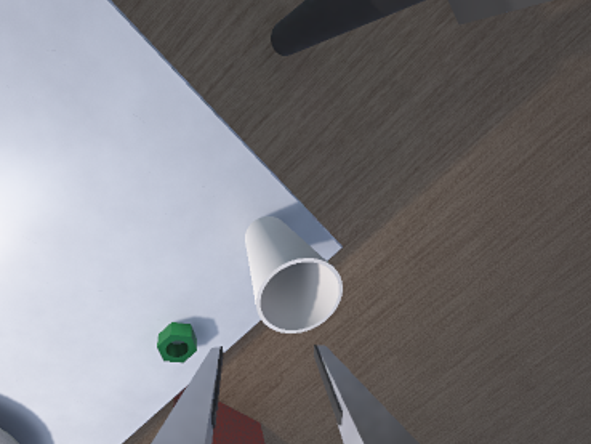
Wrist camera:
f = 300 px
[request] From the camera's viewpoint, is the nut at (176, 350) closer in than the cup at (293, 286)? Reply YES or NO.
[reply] NO
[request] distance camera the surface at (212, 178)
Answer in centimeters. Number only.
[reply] 27.9
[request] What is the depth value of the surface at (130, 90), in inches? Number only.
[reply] 9.1
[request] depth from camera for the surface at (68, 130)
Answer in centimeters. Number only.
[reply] 22.5
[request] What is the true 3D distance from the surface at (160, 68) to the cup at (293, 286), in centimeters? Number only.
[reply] 21.6
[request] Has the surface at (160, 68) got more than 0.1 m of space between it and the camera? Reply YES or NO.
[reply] YES
